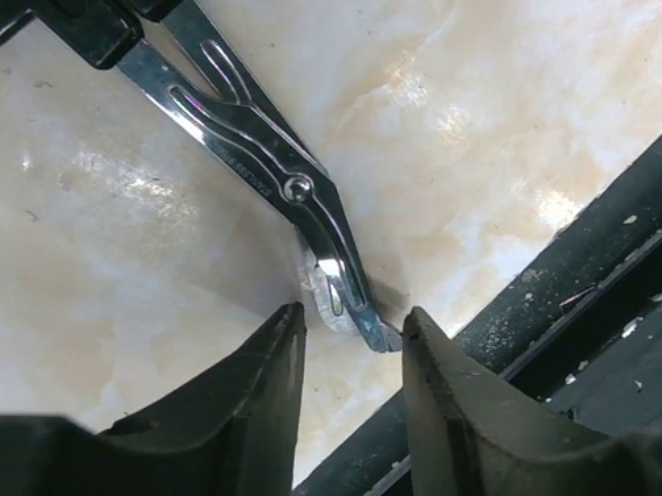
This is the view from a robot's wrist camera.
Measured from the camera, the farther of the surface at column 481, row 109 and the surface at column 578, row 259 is the surface at column 578, row 259.
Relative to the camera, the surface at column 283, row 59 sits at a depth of 4.6 inches.
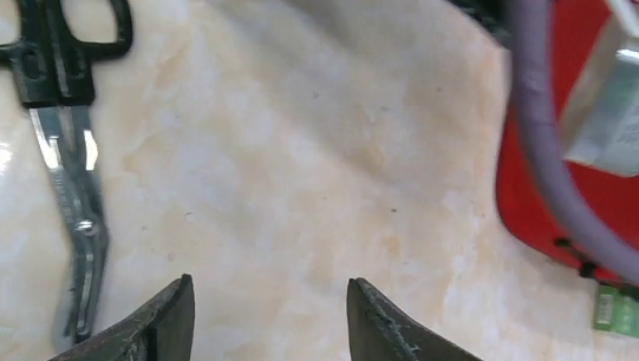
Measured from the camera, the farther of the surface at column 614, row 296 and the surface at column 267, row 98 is the surface at column 614, row 296.
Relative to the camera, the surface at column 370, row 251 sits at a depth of 10.4 inches.
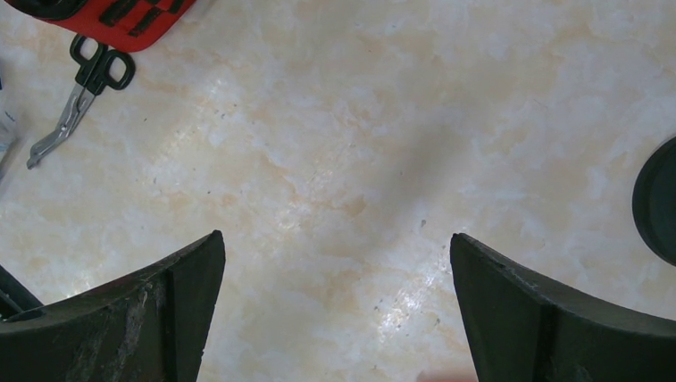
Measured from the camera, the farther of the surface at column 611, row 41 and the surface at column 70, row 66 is the surface at column 70, row 66.
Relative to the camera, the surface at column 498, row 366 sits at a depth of 4.1 inches.
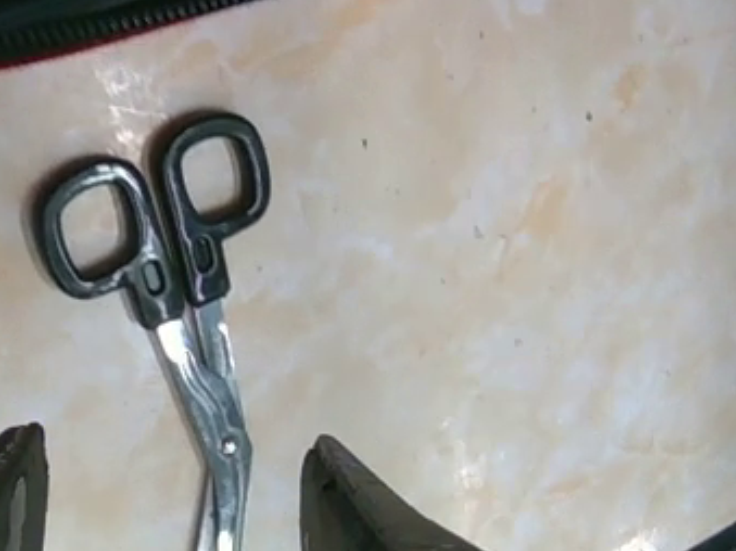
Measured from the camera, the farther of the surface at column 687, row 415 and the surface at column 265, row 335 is the surface at column 687, row 415.
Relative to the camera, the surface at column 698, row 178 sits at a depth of 14.5 inches.
